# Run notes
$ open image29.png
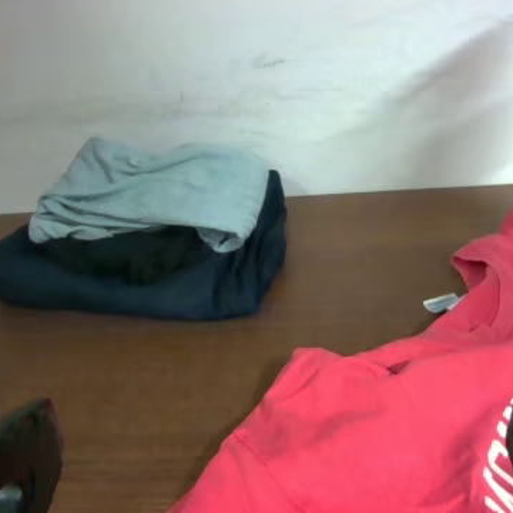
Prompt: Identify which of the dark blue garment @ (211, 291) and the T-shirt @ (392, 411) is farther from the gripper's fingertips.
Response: the dark blue garment

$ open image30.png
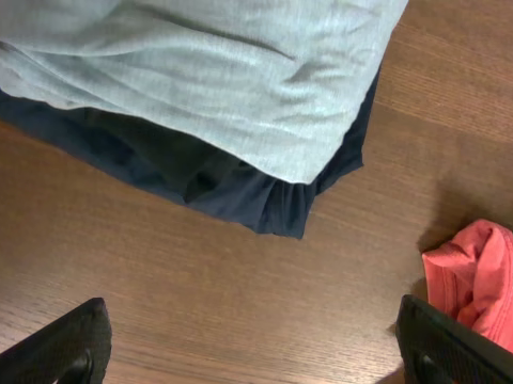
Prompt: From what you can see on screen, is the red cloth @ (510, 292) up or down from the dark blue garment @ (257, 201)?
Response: down

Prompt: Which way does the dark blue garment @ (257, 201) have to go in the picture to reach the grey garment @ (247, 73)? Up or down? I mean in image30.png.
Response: up

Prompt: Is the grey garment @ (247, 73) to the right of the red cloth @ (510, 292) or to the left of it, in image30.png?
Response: left

